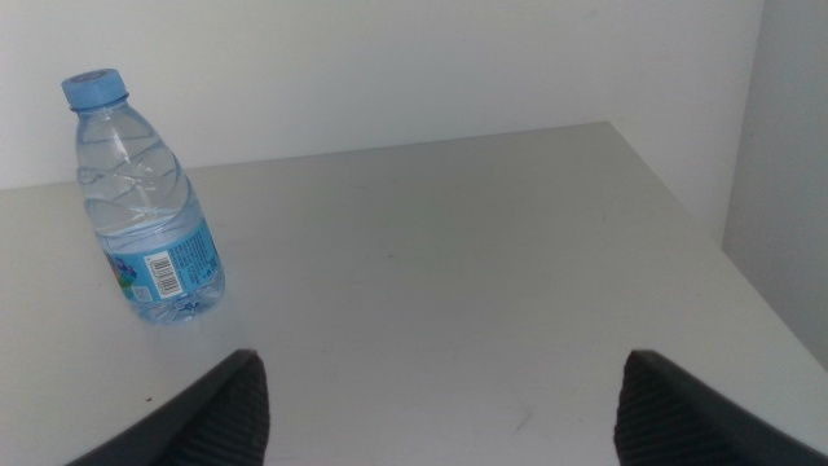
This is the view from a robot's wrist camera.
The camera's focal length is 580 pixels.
### what move, relative to the hand itself, reaches the blue cap at [93, 89]
Move 0.188 m to the left, 0.032 m up and 0.237 m forward.

### Do you know how far the fingertips are from the bottle at [142, 205]?
Looks like 0.297 m.

